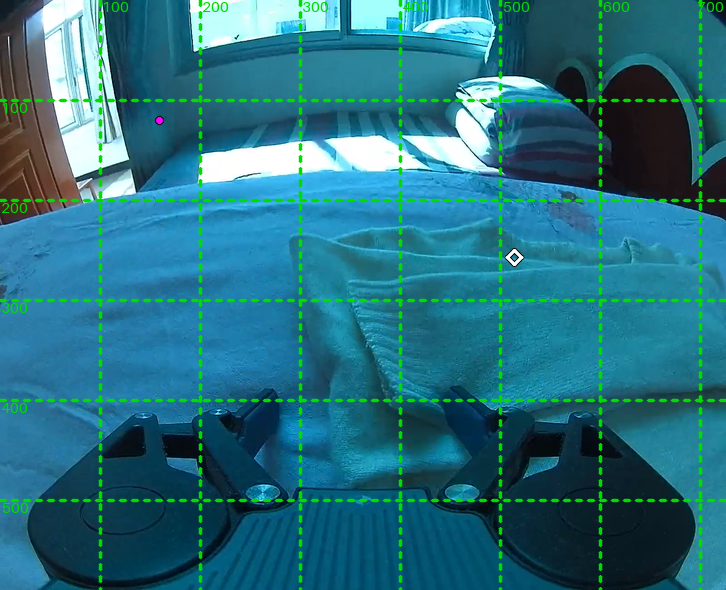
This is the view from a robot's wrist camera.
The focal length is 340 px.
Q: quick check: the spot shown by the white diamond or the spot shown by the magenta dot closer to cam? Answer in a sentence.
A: Between the spot shown by the white diamond and the spot shown by the magenta dot, the one that comes first in depth is the spot shown by the white diamond.
